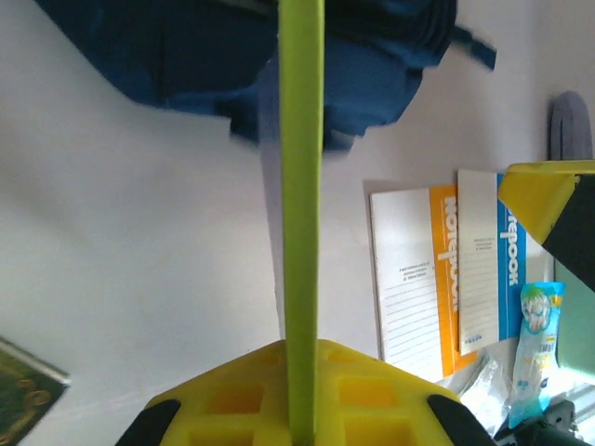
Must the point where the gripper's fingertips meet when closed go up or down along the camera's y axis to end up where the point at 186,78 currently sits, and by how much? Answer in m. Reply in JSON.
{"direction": "up", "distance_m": 0.114}

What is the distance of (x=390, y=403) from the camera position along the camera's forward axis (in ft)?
0.220

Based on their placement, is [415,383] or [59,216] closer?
[415,383]

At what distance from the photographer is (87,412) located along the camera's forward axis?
0.728 ft

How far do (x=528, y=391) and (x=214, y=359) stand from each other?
1.348 ft

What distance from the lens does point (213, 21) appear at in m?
0.205

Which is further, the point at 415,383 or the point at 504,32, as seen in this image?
the point at 504,32

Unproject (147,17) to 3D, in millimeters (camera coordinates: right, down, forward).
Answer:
(-78, -106, 187)

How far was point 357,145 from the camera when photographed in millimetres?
324

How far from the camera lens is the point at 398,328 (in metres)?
0.348

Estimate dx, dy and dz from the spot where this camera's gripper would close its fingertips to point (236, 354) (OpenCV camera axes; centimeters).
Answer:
(-4.7, 6.3, 17.6)

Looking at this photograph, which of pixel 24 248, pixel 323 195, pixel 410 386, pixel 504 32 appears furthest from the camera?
pixel 504 32

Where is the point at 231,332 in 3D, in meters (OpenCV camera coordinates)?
(-0.048, 0.080, 0.267)

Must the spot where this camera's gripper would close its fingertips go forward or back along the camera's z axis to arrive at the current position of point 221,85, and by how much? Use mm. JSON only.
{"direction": "forward", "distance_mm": 116}

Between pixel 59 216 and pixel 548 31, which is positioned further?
pixel 548 31

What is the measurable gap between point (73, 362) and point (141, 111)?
0.161 m

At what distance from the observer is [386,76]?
26.4 cm

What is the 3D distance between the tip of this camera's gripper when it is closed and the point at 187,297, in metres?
0.176

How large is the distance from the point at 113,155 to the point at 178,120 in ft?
0.158

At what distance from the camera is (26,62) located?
0.205 m

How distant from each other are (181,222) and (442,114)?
288 mm

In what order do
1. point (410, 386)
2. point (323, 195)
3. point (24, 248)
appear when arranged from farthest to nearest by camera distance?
point (323, 195) → point (24, 248) → point (410, 386)

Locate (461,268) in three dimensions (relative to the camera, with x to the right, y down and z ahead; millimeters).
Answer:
(176, 49, 393)

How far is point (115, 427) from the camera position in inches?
9.04

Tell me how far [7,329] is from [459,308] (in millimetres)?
387

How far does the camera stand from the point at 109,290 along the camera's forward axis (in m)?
0.227

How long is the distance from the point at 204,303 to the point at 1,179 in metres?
0.139
